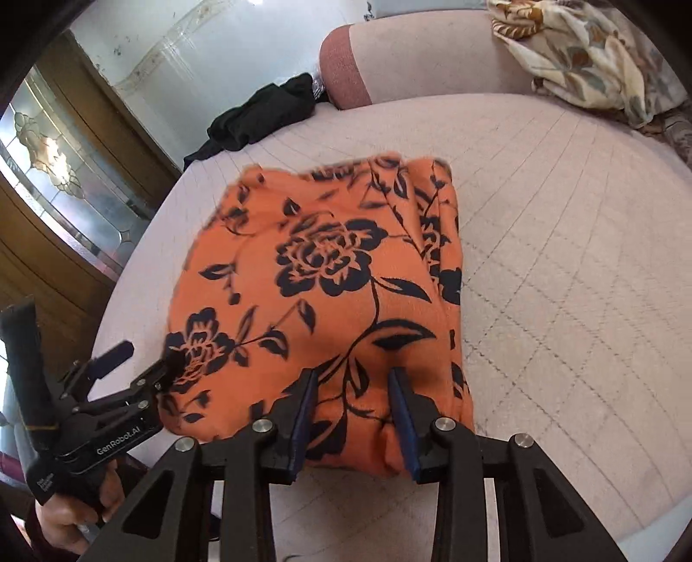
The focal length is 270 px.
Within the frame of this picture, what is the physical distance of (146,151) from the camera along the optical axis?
755mm

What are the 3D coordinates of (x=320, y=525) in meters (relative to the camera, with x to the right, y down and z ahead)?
(-0.020, 0.149, 0.133)

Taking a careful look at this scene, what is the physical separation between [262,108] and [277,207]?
436mm

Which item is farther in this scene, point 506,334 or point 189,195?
point 189,195

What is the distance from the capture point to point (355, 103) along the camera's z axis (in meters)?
0.481

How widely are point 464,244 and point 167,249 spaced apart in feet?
1.600

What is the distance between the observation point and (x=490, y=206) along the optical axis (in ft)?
0.692

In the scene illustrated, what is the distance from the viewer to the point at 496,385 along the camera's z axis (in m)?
0.143

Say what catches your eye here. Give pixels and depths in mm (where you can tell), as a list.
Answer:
- cream leaf-patterned cloth [597, 56]
- crumpled black garment [260, 117]: 457 mm

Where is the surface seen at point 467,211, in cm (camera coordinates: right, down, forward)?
(10.6, -8.4, 21.6)

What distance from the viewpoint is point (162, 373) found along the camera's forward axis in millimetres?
148

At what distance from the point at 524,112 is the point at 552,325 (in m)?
0.385

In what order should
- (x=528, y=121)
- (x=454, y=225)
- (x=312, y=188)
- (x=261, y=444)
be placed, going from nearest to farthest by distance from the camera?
(x=261, y=444), (x=454, y=225), (x=312, y=188), (x=528, y=121)

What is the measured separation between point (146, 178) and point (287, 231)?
3.669ft

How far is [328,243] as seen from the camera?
0.569ft

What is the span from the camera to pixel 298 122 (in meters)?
0.491

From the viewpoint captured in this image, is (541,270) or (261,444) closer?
(261,444)

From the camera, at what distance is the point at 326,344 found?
0.137 meters
